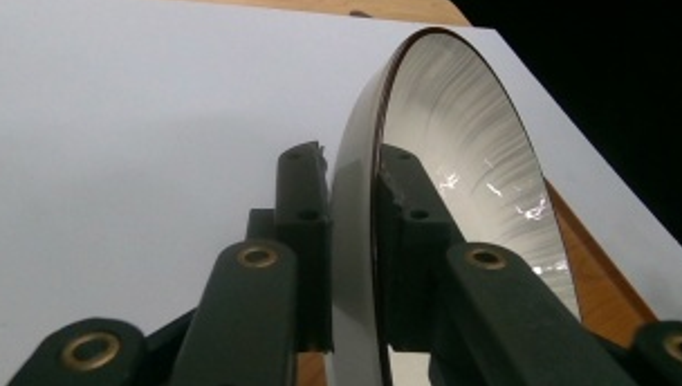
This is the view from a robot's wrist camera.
**From the camera's point of view, is the plate at pixel <476, 140> more than 47 cm away? Answer in JSON.**
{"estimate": false}

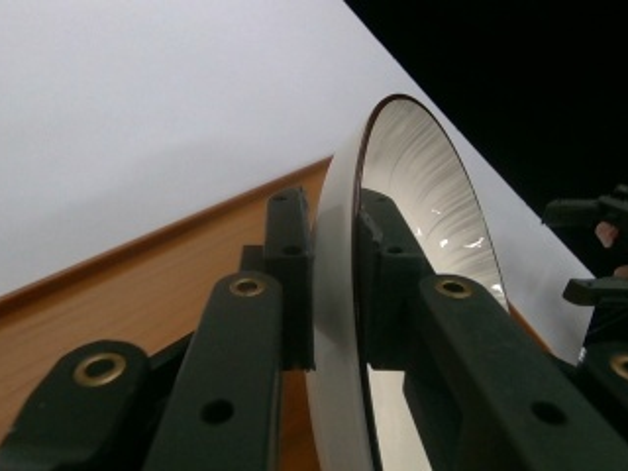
**From the camera's point of view, is the plate at pixel <417, 185> more than 46 cm away? Answer in JSON.**
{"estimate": false}

